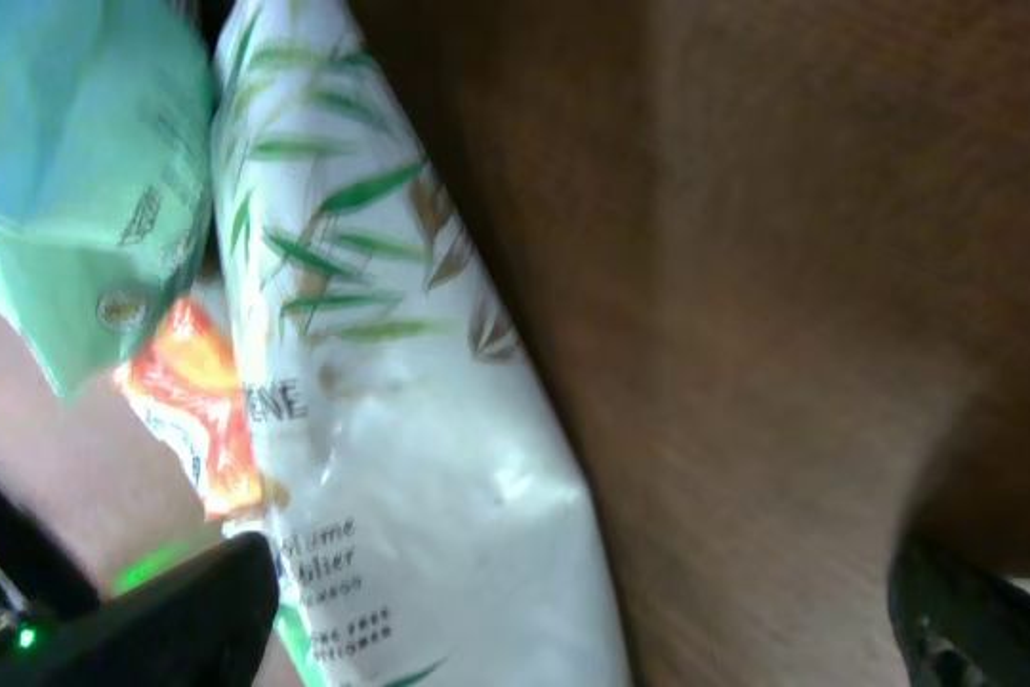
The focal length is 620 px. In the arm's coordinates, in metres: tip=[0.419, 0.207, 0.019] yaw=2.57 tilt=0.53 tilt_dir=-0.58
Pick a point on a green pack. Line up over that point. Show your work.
Green pack: pixel (92, 65)
Spot straight below the gripper: (655, 473)
Offset right in the image ≈ -0.100 m
Offset up in the image ≈ 0.070 m
Image right, in the arm's axes = (cos(yaw), sin(yaw)) = (cos(2.57), sin(2.57)) = (-0.841, 0.541)
Image up, in the arm's axes = (-sin(yaw), cos(yaw)) = (-0.541, -0.841)
Move = offset right × image right + offset up × image up = -0.100 × (-0.841, 0.541) + 0.070 × (-0.541, -0.841) = (0.046, -0.113) m
Goal = tip + move = (0.419, 0.207) + (0.046, -0.113) = (0.465, 0.094) m
Length of the move = √(0.046² + (-0.113)²) = 0.122 m
Already lined up (within 0.02 m)? 0.122 ≥ 0.02, so no
